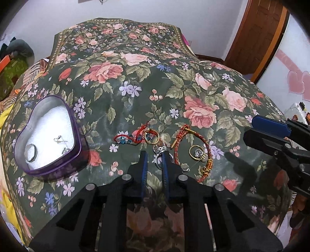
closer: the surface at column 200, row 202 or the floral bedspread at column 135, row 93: The surface at column 200, row 202
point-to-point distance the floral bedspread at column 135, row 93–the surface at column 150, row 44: 46.3 cm
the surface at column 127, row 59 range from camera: 19.0 cm
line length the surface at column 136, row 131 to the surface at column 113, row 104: 4.4 cm
